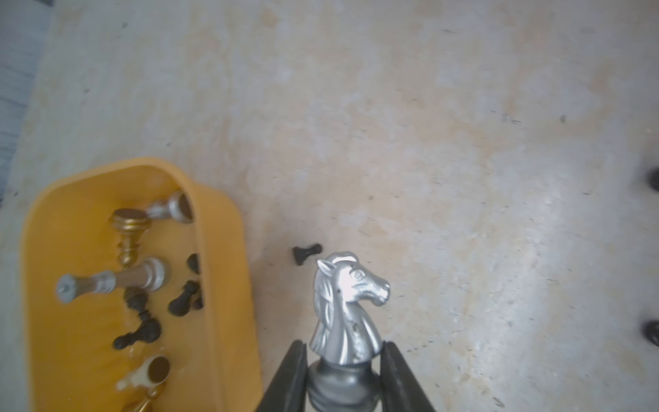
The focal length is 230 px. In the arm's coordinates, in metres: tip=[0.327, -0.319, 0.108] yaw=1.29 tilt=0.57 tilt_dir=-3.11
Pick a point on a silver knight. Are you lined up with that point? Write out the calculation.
Silver knight: pixel (347, 307)
Spot straight below the gripper: (335, 344)
Error right in the image ~ 0.007 m
Error up in the image ~ 0.019 m
Image right, in the arm's axes = (cos(yaw), sin(yaw)) = (cos(1.29), sin(1.29)) = (0.277, 0.961)
Image up, in the arm's axes = (-sin(yaw), cos(yaw)) = (-0.961, 0.277)
Move = error right * image right + error up * image up = 0.007 * (0.277, 0.961) + 0.019 * (-0.961, 0.277) = (-0.016, 0.012) m
Goal = tip + move = (0.327, -0.319) + (-0.016, 0.012) = (0.311, -0.307) m
Distance to move = sqrt((-0.016)**2 + 0.012**2) = 0.02000 m
Lined up (within 0.02 m)? 0.02000 >= 0.02, so no
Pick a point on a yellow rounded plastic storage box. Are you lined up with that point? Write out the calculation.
Yellow rounded plastic storage box: pixel (228, 285)
Spot straight below the gripper: (335, 344)
Error right in the image ~ -0.092 m
Error up in the image ~ 0.007 m
Image right, in the arm's axes = (cos(yaw), sin(yaw)) = (cos(1.29), sin(1.29)) = (0.277, 0.961)
Image up, in the arm's axes = (-sin(yaw), cos(yaw)) = (-0.961, 0.277)
Move = error right * image right + error up * image up = -0.092 * (0.277, 0.961) + 0.007 * (-0.961, 0.277) = (-0.032, -0.086) m
Goal = tip + move = (0.327, -0.319) + (-0.032, -0.086) = (0.295, -0.405) m
Distance to move = sqrt((-0.032)**2 + (-0.086)**2) = 0.092 m
Lined up (within 0.02 m)? 0.092 >= 0.02, so no
